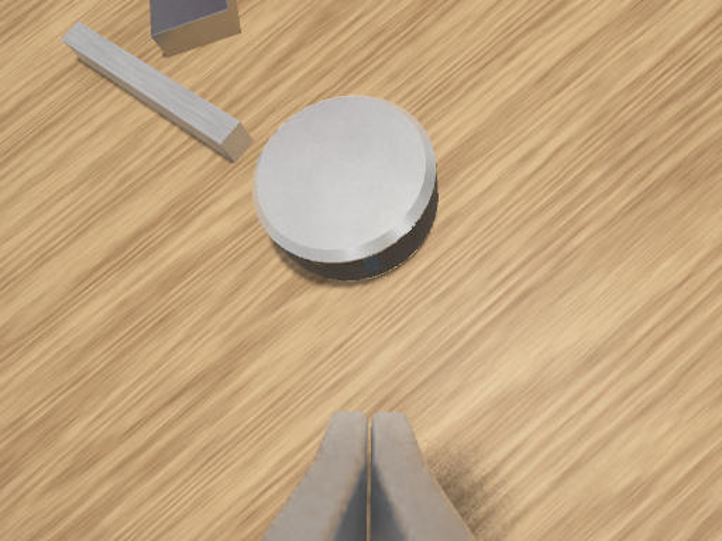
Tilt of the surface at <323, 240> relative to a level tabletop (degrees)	0
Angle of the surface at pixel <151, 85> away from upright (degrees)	90
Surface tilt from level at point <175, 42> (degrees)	90
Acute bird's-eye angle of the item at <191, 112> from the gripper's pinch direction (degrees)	37
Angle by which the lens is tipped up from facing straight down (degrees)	22
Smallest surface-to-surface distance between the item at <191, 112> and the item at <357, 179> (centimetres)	3.2
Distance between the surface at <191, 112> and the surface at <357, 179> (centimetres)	11.7
